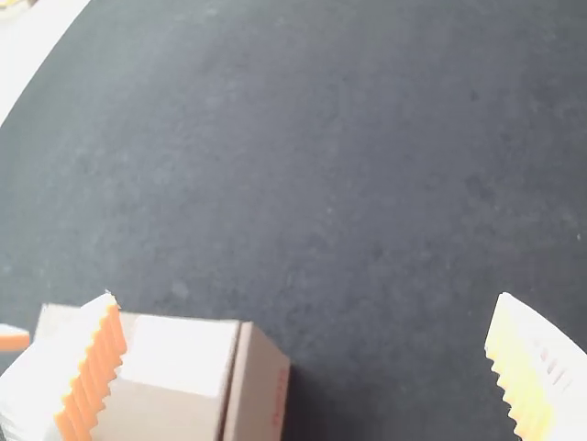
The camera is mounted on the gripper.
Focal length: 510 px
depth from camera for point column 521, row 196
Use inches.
15.5
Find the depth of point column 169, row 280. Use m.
0.435
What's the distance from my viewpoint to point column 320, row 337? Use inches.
14.7
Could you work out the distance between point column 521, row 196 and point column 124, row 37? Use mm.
645
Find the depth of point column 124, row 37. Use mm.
722
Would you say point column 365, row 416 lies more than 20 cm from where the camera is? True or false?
true
